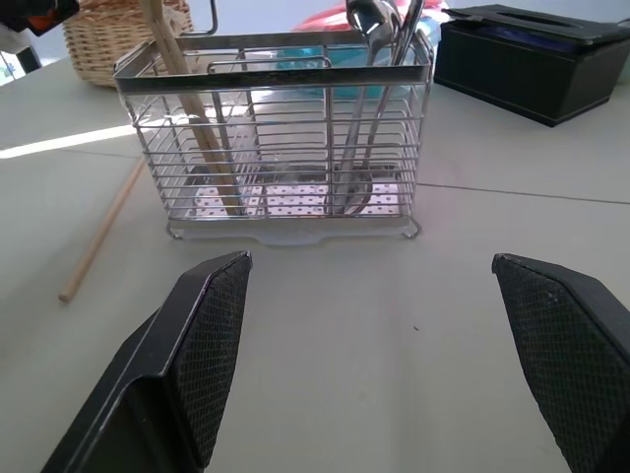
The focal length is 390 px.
range to the metal spoon at column 359, row 17	0.279 m
Euclidean pixel column 222, row 128–the metal spoon at column 359, row 17	0.128 m
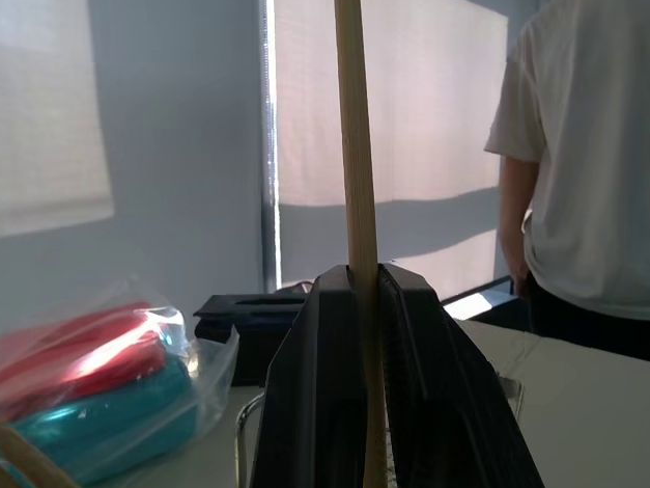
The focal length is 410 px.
range to pixel column 20, row 166	0.614 m
Euclidean pixel column 433, row 344–pixel column 269, row 170	0.914 m
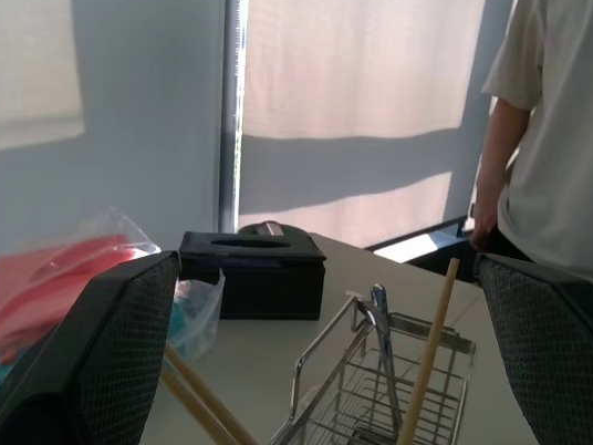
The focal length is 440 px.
range to pixel column 30, row 72	0.663 m
Euclidean pixel column 30, row 72–pixel column 201, row 291	0.464 m
